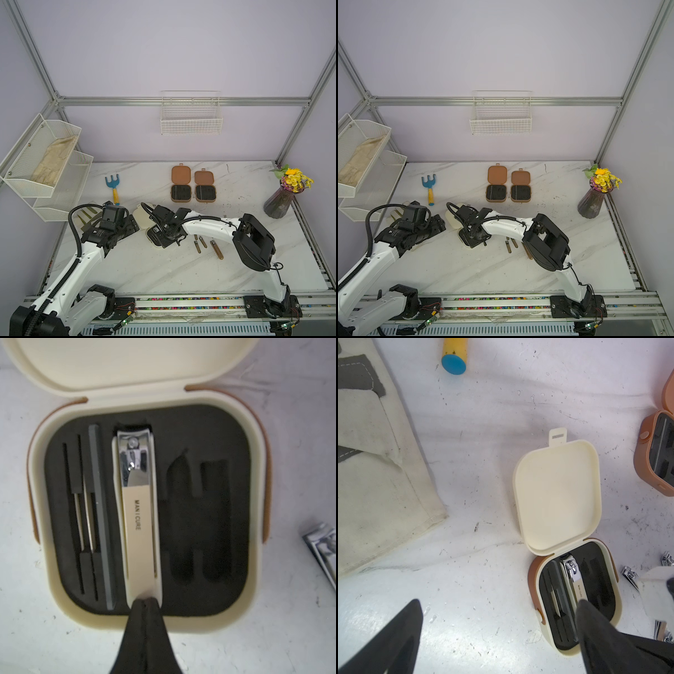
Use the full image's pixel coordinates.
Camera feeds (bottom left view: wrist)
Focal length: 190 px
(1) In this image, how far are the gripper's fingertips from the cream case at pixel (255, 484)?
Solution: ~7.7 cm
